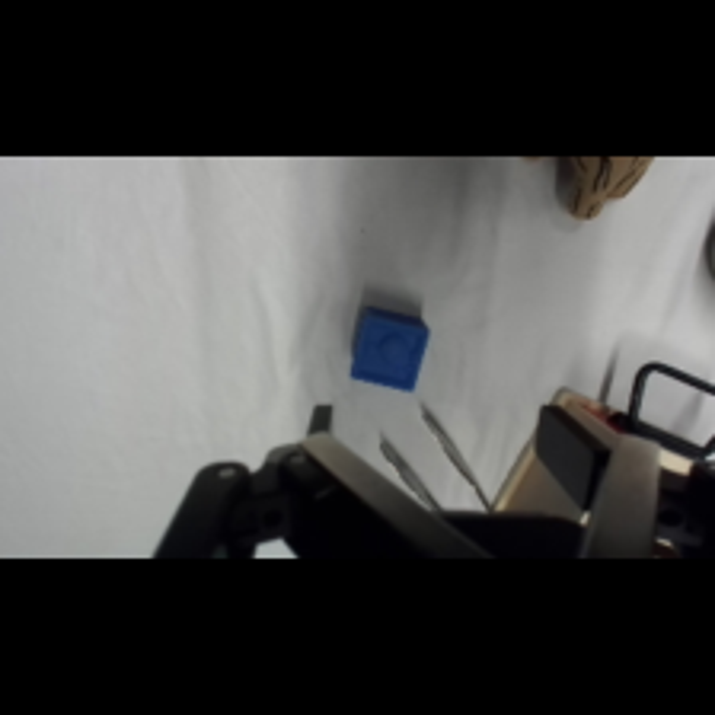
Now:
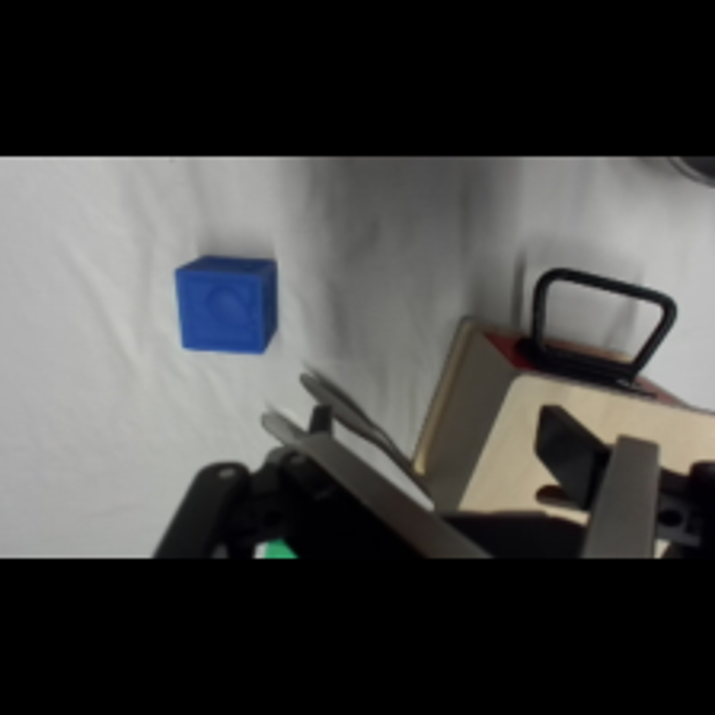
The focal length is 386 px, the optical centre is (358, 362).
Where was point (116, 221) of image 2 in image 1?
[305, 269]
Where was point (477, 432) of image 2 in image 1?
hidden
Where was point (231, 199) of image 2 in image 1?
[400, 267]
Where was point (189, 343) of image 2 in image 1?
[356, 373]
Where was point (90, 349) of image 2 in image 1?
[248, 364]
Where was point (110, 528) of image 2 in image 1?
hidden
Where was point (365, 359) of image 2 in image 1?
[473, 409]
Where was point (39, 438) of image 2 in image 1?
[175, 433]
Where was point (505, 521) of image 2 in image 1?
on the gripper
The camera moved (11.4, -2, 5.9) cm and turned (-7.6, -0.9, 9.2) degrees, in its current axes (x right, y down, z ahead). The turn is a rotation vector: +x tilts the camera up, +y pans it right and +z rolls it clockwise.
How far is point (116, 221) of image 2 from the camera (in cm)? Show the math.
Match in image 1: (305, 269)
Lens distortion: small
Without the rotation = (305, 269) rotated by (7.6, 0.9, -9.2) degrees = (290, 223)
Disparity in x = 290 - 116 = 174 px
Pixels from centre = 290 - 358 = -68 px
Depth = (focal length · move right - pixels from centre · move ahead) / disparity = (386 · 11.4 - (-68) · 5.9) / 174 = (4400.4 - (-401.2)) / 174 = 4801.6 / 174 = 27.6 cm
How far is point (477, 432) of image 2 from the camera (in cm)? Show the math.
Match in image 1: hidden, so can't triangulate
Depth by eye ≈ 24.1 cm
